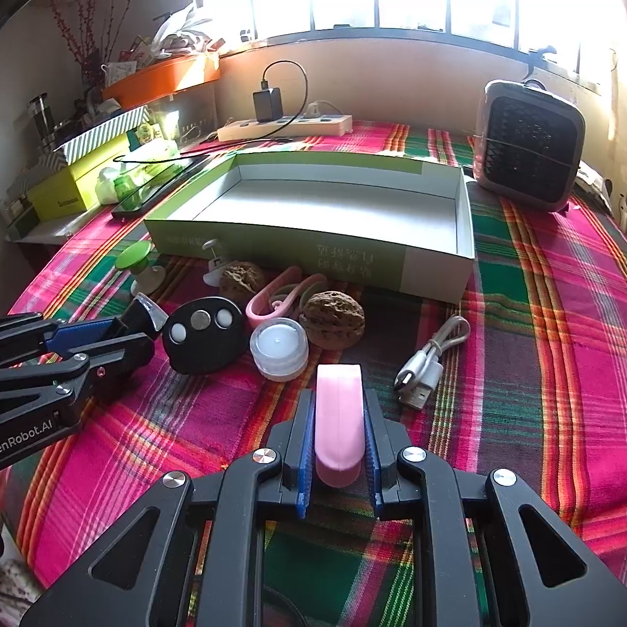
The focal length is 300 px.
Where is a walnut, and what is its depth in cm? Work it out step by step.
Pixel: (332, 319)
Endpoints: (304, 306), (361, 335)
Size in pixels = √((361 − 304)² + (335 − 306)²) = 64 px
True size ≈ 3.1 cm
Depth = focal length × true size ÷ size in pixels = 300 × 3.1 ÷ 64 = 14.5 cm
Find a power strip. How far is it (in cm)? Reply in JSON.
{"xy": [327, 125], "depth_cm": 40.5}
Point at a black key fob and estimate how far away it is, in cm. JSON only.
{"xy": [204, 336], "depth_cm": 14.1}
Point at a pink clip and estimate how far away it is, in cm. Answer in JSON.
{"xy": [340, 441], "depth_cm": 9.8}
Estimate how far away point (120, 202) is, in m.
0.330
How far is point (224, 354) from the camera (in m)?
0.143
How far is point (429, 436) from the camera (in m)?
0.121
